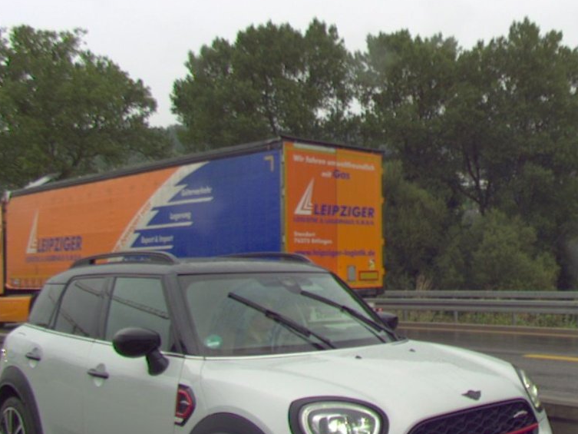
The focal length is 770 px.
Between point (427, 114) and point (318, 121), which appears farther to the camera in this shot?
point (427, 114)

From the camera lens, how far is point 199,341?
590 cm

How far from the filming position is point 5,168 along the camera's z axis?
241ft

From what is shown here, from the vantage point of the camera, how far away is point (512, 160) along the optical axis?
241ft

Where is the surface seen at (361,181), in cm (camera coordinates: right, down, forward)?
(138, -64, 1445)

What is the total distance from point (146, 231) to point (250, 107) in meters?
51.3

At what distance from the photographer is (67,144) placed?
70166 millimetres

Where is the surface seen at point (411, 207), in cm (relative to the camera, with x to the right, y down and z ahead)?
(243, -20, 1518)

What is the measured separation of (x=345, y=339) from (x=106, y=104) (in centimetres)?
6518

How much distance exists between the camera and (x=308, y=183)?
45.0ft

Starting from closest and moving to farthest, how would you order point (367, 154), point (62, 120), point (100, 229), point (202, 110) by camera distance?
point (367, 154), point (100, 229), point (62, 120), point (202, 110)

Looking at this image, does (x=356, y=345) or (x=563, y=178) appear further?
(x=563, y=178)

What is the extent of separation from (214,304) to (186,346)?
1.63 ft

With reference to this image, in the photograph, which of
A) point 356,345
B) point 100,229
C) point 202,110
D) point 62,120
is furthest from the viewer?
point 202,110

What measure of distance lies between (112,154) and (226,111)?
34.0ft

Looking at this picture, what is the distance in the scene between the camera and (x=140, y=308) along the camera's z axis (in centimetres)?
686

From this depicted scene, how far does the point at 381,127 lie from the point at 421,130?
3.82 meters

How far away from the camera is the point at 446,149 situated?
249ft

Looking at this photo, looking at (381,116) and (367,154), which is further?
(381,116)

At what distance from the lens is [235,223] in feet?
50.8

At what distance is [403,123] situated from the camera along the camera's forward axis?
68953mm

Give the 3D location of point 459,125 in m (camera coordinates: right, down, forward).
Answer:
(15.25, -8.09, 67.82)

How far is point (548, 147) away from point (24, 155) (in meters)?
46.9
